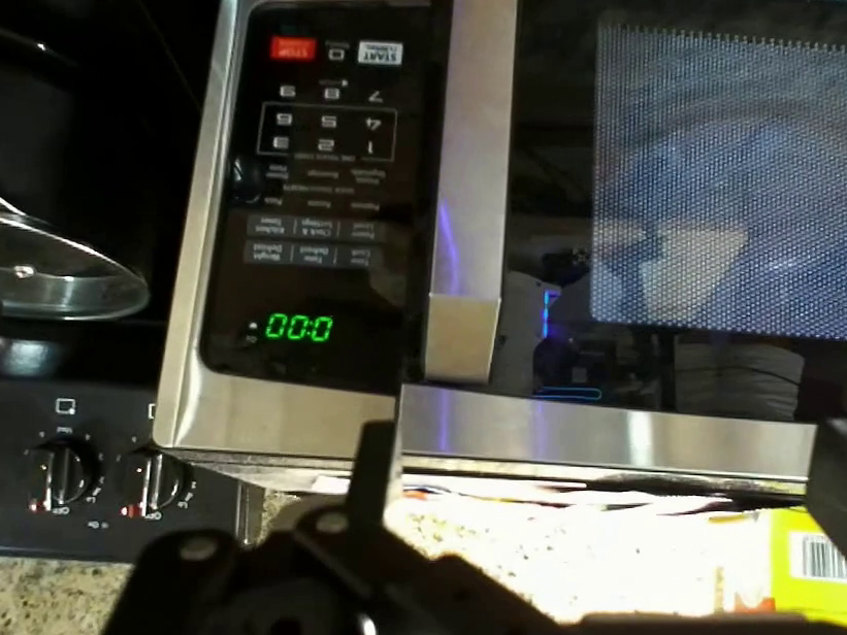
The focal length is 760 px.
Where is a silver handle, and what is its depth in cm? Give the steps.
Position in the image: (467, 228)
Opposite edges: (438, 187), (505, 193)
Span in pixels = sqrt((505 - 438)^2 + (193 - 187)^2) = 67 px
Real span ≈ 2.4 cm
Distance = focal length * real span / span in pixels = 760 * 2.4 / 67 = 27.2 cm
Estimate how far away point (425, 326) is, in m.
0.272
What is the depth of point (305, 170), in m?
0.337
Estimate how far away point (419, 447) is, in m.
0.278
